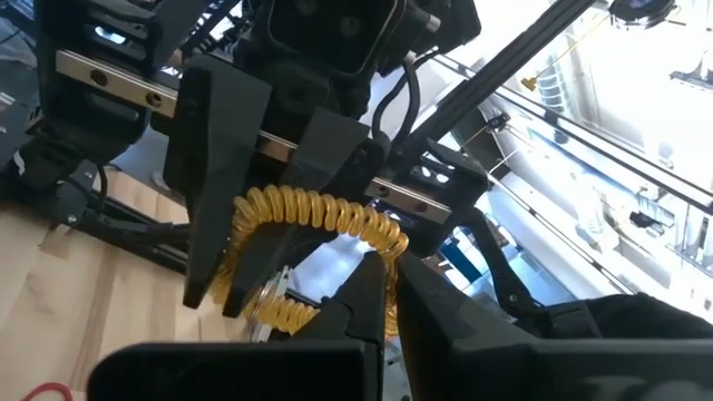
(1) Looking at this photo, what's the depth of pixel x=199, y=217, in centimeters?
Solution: 10.2 cm.
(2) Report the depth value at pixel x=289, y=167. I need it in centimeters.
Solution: 12.6 cm.
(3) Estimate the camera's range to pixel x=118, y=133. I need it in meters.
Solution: 0.170 m.
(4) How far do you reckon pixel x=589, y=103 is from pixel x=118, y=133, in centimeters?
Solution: 414.2 cm.
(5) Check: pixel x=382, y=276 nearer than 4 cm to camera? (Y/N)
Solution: N.
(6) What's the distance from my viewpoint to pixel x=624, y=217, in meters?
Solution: 3.842 m.
